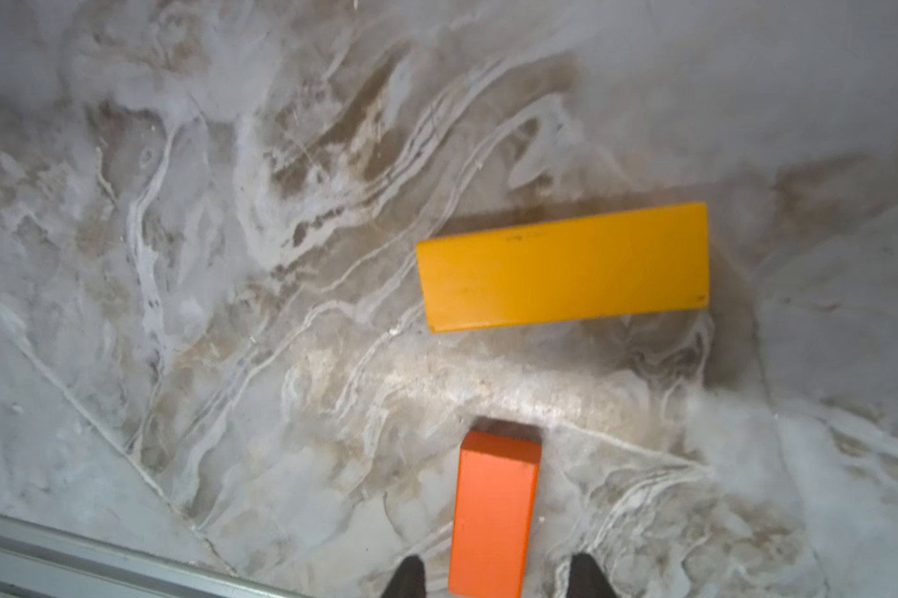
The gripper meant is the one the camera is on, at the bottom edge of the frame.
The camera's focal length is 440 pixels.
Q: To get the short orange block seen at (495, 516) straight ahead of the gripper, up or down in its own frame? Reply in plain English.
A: For pointing at the short orange block seen at (495, 516), the required vertical shift in gripper coordinates is down.
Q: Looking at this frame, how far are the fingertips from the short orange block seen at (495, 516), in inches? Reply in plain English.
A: Straight-line range from the fingertips to the short orange block seen at (495, 516): 2.7 in.
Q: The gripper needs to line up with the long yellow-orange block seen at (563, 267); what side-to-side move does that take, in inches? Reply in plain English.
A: The TCP must translate sideways to align with the long yellow-orange block seen at (563, 267), by 0.7 in right.
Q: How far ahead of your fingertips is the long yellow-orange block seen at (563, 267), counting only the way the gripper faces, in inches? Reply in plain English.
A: The fingertips would come level with the long yellow-orange block seen at (563, 267) after a forward move of 2.7 in.
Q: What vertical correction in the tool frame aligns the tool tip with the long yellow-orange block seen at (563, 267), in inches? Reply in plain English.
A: In the end effector frame, the vertical misalignment between the approach axis and the long yellow-orange block seen at (563, 267) is 1.7 in up.
